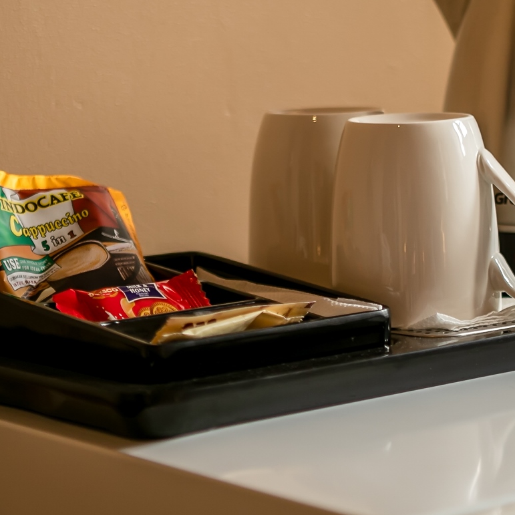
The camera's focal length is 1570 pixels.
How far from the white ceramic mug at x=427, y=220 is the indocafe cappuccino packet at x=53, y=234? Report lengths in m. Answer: Looks like 0.190 m.
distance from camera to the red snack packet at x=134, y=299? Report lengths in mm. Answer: Looks like 761 mm.
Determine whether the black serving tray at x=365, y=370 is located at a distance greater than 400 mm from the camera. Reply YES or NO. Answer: YES
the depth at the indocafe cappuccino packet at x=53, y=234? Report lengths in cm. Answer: Around 79.5 cm.
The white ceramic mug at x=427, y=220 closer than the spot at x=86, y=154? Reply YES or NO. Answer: YES
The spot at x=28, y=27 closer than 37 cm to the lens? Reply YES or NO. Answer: NO
